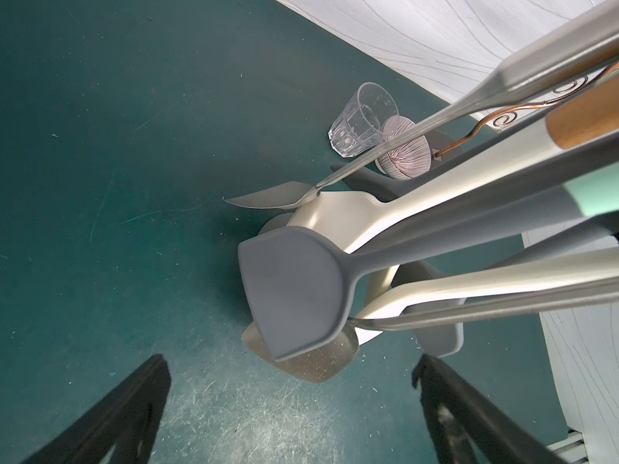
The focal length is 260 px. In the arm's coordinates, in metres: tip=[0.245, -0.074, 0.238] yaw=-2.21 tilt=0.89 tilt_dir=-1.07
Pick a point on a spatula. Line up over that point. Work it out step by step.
Spatula: at (582, 45)
Spot straight below the gripper: (200, 333)
Offset right in the image ≈ 0.071 m
Offset up in the image ≈ 0.102 m
Image right, in the arm's axes = (cos(yaw), sin(yaw)) = (cos(-2.21), sin(-2.21)) = (-0.597, -0.803)
Image up, in the arm's axes = (-sin(yaw), cos(yaw)) = (0.803, -0.597)
Move = offset right × image right + offset up × image up = 0.071 × (-0.597, -0.803) + 0.102 × (0.803, -0.597) = (0.040, -0.118) m
Goal = tip + move = (0.245, -0.074) + (0.040, -0.118) = (0.285, -0.192) m
Distance to move = √(0.040² + (-0.118)²) = 0.125 m
Lined up before the move (within 0.02 m)? 0.125 ≥ 0.02, so no
